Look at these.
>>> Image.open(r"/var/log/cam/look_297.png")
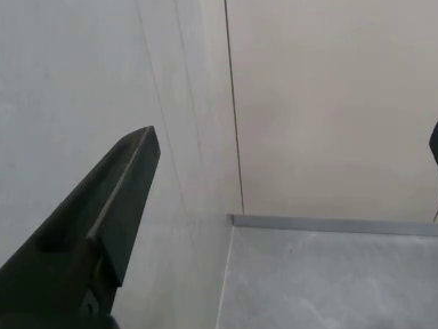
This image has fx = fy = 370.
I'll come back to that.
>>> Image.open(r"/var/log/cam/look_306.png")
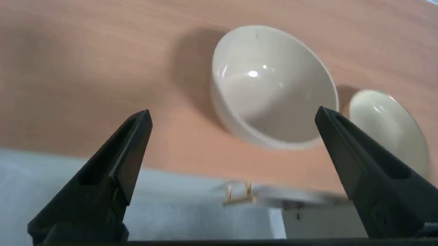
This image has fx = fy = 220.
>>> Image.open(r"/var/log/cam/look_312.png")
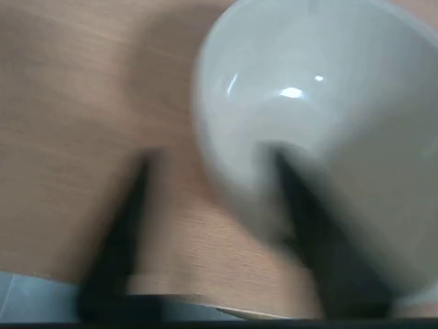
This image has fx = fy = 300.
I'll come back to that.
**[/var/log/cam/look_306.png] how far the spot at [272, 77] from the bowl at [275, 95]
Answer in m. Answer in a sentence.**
That's roughly 0.024 metres.

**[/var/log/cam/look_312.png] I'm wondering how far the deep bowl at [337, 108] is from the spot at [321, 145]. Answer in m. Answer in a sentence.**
My estimate is 0.024 metres.

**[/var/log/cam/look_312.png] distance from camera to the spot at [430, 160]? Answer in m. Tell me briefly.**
Around 0.163 metres.

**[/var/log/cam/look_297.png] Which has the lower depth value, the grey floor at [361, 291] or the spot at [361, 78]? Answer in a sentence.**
It's the spot at [361, 78].

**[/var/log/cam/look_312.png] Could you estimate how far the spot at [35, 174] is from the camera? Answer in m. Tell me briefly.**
Looks like 0.146 metres.

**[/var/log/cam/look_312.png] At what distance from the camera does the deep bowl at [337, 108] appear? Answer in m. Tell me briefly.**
Depth: 0.193 metres.

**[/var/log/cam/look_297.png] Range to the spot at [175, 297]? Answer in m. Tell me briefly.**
Depth: 0.497 metres.

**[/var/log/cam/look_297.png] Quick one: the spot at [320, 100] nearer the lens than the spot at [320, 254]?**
Yes

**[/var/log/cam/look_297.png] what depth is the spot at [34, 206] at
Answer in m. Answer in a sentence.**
It's roughly 0.238 metres from the lens.

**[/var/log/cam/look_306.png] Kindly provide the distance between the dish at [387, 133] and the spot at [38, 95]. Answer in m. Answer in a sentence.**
They're about 0.465 metres apart.

